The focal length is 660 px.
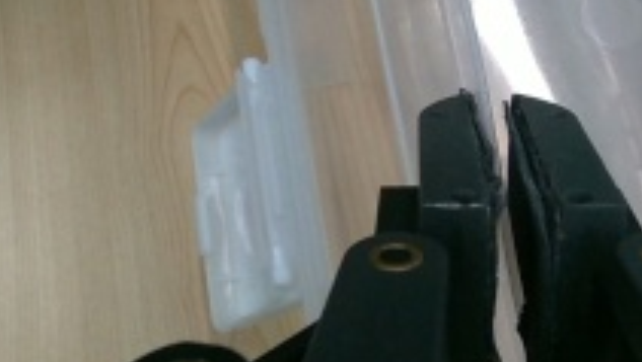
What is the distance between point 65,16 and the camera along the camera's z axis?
307 mm

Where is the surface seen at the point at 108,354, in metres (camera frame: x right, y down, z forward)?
(-0.076, 0.062, 0.265)

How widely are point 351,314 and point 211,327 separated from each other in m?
0.205

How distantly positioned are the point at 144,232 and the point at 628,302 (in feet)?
0.762

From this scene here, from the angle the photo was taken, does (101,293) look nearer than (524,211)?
No

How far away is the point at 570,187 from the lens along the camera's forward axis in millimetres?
78

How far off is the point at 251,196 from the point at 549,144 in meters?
0.135

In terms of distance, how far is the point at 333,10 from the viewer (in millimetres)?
295

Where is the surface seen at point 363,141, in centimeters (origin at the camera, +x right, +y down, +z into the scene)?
(1.9, -1.7, 28.3)

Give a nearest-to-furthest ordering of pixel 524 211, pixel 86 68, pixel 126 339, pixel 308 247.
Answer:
pixel 524 211 → pixel 308 247 → pixel 126 339 → pixel 86 68

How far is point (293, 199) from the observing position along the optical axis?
182mm

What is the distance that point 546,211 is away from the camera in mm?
79

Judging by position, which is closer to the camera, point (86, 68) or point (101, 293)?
point (101, 293)

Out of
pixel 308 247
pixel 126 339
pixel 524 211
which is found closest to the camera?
pixel 524 211

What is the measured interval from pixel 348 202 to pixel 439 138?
18.7cm

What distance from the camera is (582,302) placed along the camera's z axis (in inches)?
3.04

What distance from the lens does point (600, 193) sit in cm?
7.6

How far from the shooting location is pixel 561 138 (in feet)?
0.294

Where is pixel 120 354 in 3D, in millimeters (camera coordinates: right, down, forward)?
(-71, 62, 265)

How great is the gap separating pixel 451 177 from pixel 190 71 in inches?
8.88

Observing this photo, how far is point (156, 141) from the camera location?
28.6cm

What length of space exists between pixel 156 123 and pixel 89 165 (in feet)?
0.101

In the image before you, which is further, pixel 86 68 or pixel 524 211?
pixel 86 68
